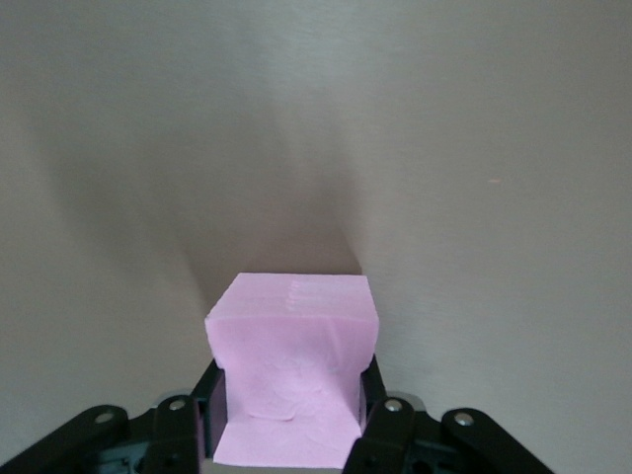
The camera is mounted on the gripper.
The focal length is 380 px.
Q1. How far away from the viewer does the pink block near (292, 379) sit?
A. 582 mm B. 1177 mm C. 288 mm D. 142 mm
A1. D. 142 mm

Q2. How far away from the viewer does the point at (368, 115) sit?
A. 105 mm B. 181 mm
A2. B. 181 mm

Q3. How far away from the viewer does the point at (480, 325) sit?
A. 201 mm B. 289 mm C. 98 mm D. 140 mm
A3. A. 201 mm

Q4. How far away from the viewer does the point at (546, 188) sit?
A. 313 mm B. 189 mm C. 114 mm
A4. B. 189 mm

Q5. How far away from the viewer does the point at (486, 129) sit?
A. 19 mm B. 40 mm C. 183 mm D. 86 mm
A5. C. 183 mm

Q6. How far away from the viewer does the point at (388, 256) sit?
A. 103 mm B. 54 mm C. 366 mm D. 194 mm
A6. D. 194 mm

